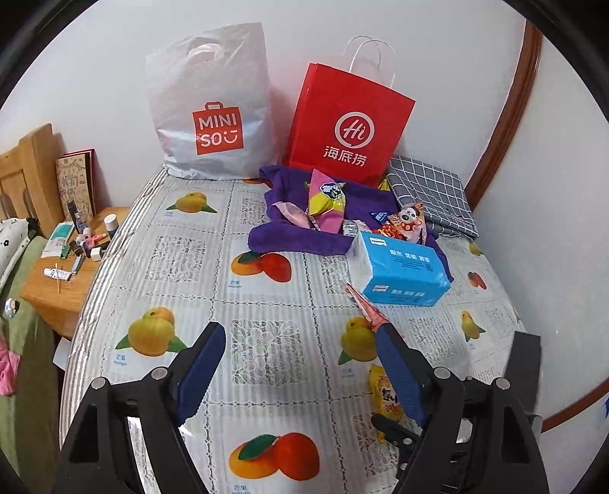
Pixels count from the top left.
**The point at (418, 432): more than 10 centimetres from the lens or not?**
yep

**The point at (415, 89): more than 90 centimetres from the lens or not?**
nope

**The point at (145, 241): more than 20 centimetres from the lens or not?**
yep

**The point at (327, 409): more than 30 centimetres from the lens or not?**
nope

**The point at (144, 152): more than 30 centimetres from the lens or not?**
yep

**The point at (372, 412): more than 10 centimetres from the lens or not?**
yep

